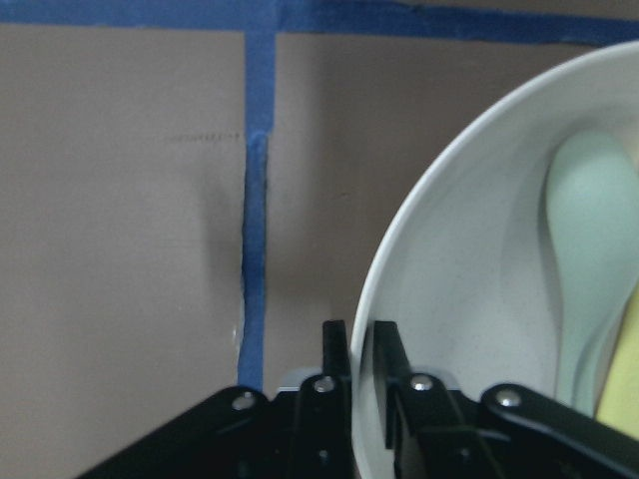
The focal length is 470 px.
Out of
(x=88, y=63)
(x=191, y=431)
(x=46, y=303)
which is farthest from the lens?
(x=46, y=303)

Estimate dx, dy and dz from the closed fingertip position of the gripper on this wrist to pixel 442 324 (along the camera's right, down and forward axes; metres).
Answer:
(0.030, -0.007, 0.010)

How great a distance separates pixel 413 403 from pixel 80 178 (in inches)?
5.22

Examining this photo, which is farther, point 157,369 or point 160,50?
point 157,369

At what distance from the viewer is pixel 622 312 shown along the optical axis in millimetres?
170

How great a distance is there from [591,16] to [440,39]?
53 millimetres

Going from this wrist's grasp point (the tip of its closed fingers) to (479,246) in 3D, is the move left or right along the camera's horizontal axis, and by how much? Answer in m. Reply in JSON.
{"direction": "right", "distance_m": 0.042}

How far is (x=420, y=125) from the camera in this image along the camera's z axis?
16.5 centimetres

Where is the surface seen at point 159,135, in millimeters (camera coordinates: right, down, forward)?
(-58, -35, 160)

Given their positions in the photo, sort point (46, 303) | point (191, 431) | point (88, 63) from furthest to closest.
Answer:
point (46, 303) → point (88, 63) → point (191, 431)

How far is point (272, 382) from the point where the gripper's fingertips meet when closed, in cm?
4.9

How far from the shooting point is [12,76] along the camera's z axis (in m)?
0.152

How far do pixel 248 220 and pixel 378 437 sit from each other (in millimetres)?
87

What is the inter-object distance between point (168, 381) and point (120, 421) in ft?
0.088

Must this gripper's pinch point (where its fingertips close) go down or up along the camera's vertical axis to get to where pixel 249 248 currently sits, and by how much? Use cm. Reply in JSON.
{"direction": "up", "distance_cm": 3.5}

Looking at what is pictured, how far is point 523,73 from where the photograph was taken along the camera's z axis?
0.163m

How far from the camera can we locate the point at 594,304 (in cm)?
16.3

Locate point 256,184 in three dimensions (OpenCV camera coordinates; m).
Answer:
(-0.026, -0.019, 0.167)

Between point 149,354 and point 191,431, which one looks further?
point 149,354

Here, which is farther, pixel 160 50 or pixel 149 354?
pixel 149 354

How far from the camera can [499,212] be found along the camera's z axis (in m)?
0.162

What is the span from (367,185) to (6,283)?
5.37 inches

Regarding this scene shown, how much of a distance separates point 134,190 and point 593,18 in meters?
0.170

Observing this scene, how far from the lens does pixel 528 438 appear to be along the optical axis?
0.316 ft

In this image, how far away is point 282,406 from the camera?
106mm

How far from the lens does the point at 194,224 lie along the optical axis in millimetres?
169

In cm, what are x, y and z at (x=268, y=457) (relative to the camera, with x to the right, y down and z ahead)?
(-1.2, 4.5, 9.5)
